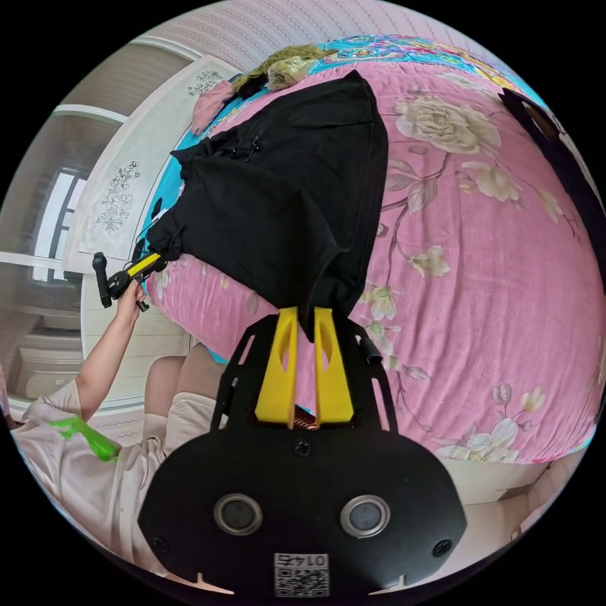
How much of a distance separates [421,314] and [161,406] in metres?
0.59

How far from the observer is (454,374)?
120 millimetres

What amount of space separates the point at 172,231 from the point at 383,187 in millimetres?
450

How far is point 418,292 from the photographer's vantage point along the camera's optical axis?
0.471 ft

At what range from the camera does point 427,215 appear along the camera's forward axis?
140mm

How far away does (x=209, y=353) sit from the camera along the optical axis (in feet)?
1.34

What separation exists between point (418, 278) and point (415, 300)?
0.02 metres

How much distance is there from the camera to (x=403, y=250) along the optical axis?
15.2 centimetres

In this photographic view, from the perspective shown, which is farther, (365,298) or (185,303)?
(185,303)

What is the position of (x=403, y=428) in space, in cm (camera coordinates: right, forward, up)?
(10.6, 14.1, -12.3)

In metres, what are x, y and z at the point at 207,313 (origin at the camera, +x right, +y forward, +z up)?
(-0.170, 0.297, -0.008)

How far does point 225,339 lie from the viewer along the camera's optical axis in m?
0.27

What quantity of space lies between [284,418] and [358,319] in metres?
0.13

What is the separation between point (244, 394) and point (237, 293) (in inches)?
8.24

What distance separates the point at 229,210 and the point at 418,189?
0.28m

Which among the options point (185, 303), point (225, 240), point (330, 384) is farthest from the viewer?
point (185, 303)

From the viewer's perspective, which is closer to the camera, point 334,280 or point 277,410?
point 277,410

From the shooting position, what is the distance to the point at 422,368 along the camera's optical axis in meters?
0.14

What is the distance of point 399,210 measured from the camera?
0.15m

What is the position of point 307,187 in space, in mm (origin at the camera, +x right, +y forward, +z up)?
(9, 204, 162)

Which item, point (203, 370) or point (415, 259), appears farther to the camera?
point (203, 370)

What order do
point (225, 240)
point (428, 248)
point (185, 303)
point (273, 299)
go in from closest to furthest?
point (428, 248)
point (273, 299)
point (225, 240)
point (185, 303)

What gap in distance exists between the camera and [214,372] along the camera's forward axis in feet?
1.22
